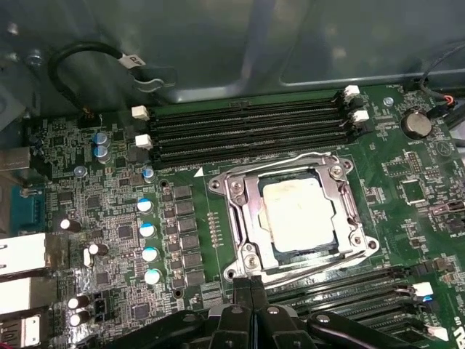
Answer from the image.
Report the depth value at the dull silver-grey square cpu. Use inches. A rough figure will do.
It's about 7 inches away.
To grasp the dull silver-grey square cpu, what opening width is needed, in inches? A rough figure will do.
Somewhere near 2 inches.
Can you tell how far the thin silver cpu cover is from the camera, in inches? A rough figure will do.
The depth is 7 inches.
